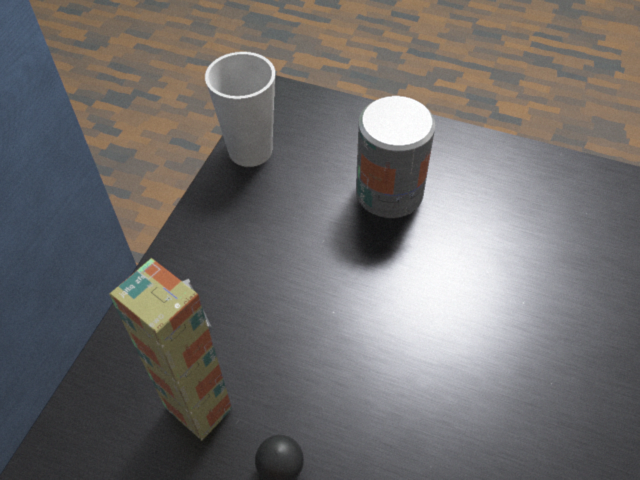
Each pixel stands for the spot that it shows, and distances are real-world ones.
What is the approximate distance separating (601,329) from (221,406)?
360 mm

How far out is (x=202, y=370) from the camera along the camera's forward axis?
1.706 ft

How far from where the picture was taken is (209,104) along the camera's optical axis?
2.153m

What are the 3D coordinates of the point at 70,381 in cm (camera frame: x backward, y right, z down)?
(-62.7, -22.7, 12.9)

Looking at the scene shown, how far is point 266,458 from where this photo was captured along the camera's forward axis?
21.46 inches

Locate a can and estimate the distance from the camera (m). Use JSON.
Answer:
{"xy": [393, 156], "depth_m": 0.653}

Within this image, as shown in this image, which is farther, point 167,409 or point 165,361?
point 167,409

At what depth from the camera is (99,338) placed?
2.141ft

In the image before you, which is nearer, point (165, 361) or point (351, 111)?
point (165, 361)

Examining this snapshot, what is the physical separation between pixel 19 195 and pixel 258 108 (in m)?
0.531

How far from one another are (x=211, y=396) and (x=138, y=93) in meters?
1.800

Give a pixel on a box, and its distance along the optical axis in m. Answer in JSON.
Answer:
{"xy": [174, 345], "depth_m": 0.465}

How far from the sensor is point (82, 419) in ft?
1.986

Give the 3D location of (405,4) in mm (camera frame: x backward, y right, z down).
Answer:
(-2444, 303, -836)

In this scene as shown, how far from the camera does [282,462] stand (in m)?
0.542

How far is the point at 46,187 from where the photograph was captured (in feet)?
3.639

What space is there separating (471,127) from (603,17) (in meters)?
1.877

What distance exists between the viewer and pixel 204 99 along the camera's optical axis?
7.108 ft

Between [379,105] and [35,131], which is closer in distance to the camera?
[379,105]
